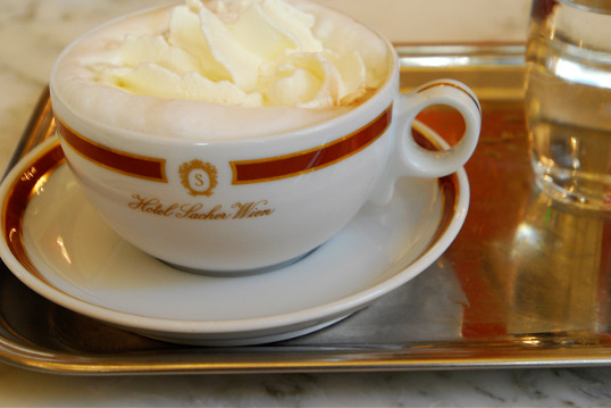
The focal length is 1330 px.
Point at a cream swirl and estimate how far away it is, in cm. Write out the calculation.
Pixel: (237, 58)
Endpoints: (97, 65), (362, 63)
Apparent span = sqrt((362 - 97)^2 + (65 - 63)^2) = 265 px
Physical span ≈ 8.2 cm
Depth = focal length * physical span / apparent span = 1330 * 8.2 / 265 = 41.2 cm
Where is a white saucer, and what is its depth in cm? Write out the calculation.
Pixel: (209, 301)
Endpoints: (1, 257), (430, 264)
Apparent span = sqrt((430 - 1)^2 + (264 - 257)^2) = 429 px
Physical span ≈ 13.3 cm
Depth = focal length * physical span / apparent span = 1330 * 13.3 / 429 = 41.2 cm
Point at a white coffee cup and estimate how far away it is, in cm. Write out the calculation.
Pixel: (254, 176)
Endpoints: (88, 197), (476, 142)
Apparent span = sqrt((476 - 88)^2 + (197 - 142)^2) = 392 px
Physical span ≈ 11.5 cm
Depth = focal length * physical span / apparent span = 1330 * 11.5 / 392 = 39.0 cm
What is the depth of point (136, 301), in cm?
39.8
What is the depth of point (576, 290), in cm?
42.5
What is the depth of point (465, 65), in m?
0.579
